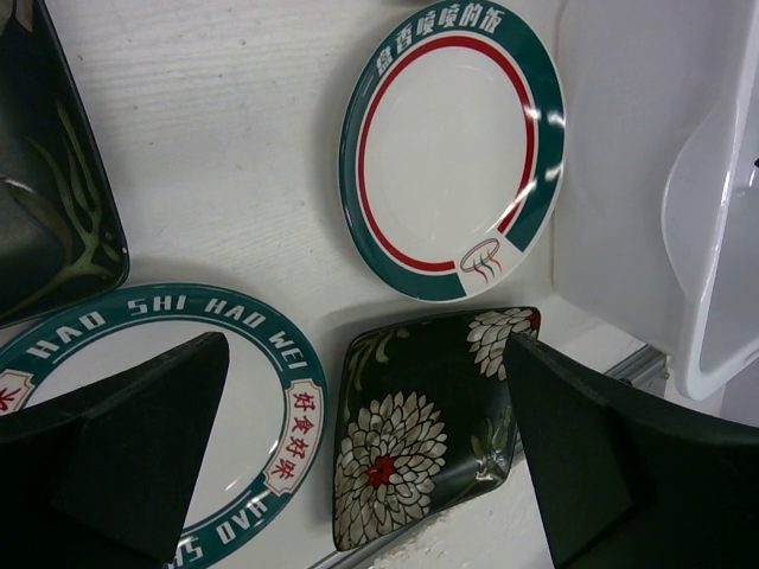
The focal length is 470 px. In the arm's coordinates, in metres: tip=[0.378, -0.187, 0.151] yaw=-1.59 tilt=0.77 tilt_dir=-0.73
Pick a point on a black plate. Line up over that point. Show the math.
Black plate: pixel (64, 255)
Spot straight below the gripper: (236, 249)
Gap right in the picture ≈ -0.082 m
Gap up in the picture ≈ 0.012 m
Picture right, in the arm's axes = (cos(yaw), sin(yaw)) = (cos(-1.59), sin(-1.59)) = (-0.019, -1.000)
Picture up, in the arm's axes = (-sin(yaw), cos(yaw)) = (1.000, -0.019)
Move = gap right × picture right + gap up × picture up = -0.082 × (-0.019, -1.000) + 0.012 × (1.000, -0.019) = (0.014, 0.082) m
Goal = tip + move = (0.378, -0.187) + (0.014, 0.082) = (0.392, -0.105) m
Distance to move = √(0.014² + 0.082²) = 0.083 m
Lined up already (within 0.02 m)? 0.083 ≥ 0.02, so no
